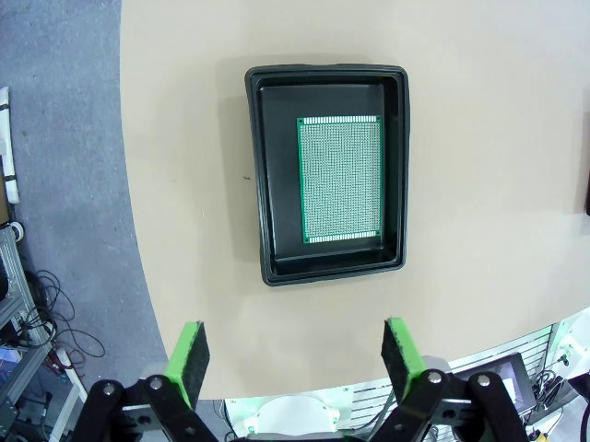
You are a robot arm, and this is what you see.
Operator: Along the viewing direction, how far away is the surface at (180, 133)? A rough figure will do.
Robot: 11 in.
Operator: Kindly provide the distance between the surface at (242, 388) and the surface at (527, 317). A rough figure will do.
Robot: 17 in.
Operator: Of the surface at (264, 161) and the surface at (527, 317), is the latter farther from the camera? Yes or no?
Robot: Yes.
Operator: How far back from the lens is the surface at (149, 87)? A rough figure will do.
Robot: 10 in.
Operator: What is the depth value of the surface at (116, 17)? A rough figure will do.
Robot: 35 in.
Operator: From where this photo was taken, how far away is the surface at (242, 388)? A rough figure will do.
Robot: 15 in.
